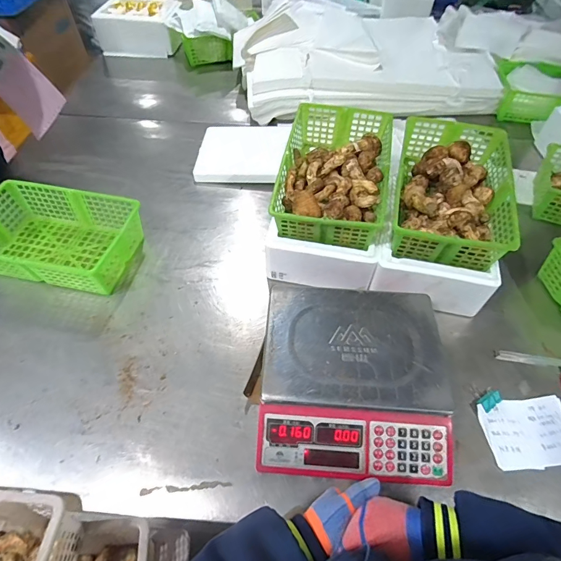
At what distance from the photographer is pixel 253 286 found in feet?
2.601

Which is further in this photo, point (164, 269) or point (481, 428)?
point (164, 269)

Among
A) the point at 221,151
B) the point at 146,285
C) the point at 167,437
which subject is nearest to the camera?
the point at 167,437

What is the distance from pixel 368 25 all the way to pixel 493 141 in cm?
79.9

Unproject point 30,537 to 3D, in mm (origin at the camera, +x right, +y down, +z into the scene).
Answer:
(-428, 441, 622)

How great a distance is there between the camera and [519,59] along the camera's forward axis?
124.3cm

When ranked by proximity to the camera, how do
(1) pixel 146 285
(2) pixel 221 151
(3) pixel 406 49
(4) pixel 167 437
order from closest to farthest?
(4) pixel 167 437, (1) pixel 146 285, (2) pixel 221 151, (3) pixel 406 49

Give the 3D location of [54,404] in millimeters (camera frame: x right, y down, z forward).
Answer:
(-403, 221, 647)

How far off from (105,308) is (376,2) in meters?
1.795

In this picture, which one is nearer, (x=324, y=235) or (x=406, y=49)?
(x=324, y=235)

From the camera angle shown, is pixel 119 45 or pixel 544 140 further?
pixel 119 45

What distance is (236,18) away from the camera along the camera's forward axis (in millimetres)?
1321

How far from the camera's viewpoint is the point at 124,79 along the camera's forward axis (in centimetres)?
145.0

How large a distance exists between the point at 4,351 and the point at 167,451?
0.389 meters

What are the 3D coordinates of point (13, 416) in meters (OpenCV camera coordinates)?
(-0.466, 0.237, 0.634)

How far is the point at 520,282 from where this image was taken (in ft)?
2.711

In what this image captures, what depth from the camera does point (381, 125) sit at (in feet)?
2.720

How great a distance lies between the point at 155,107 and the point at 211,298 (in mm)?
901

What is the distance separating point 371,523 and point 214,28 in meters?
1.529

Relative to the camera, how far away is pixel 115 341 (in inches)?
27.98

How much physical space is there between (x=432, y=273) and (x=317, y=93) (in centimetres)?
69.9

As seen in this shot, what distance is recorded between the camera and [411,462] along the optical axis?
0.551 meters

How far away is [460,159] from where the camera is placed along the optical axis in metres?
0.796
